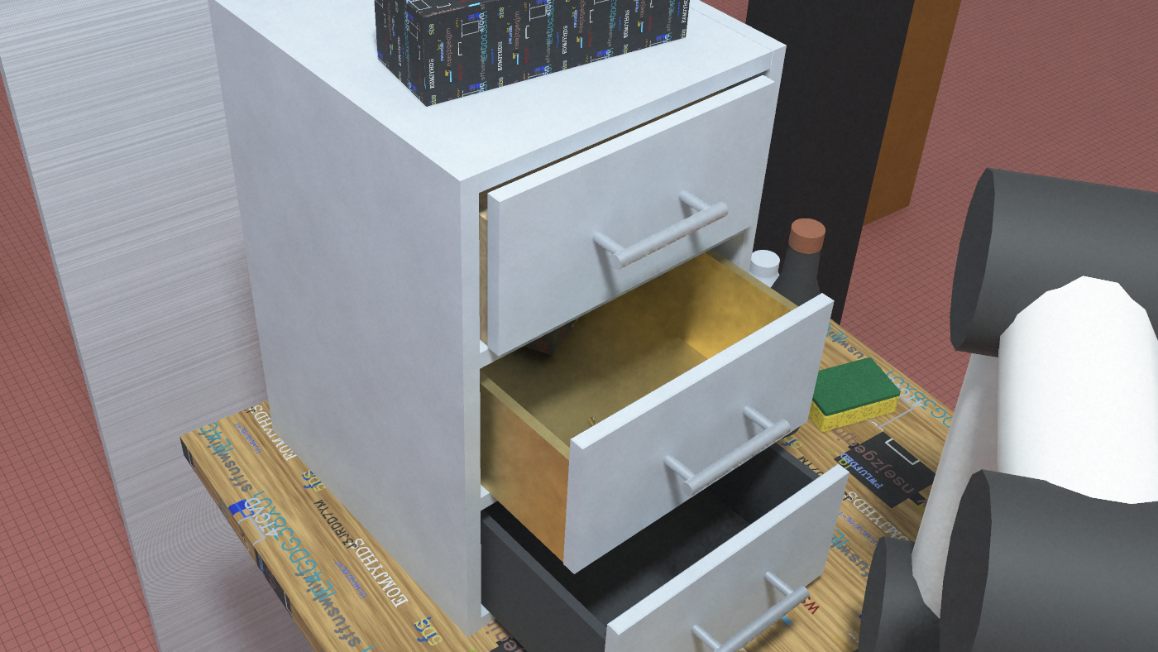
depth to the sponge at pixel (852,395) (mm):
1261
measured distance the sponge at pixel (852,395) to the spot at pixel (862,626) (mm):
350
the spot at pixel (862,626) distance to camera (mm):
954
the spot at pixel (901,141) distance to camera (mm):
3039
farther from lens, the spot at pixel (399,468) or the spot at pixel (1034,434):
spot at pixel (399,468)
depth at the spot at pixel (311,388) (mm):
1102
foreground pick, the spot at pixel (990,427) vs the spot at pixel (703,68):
spot at pixel (990,427)
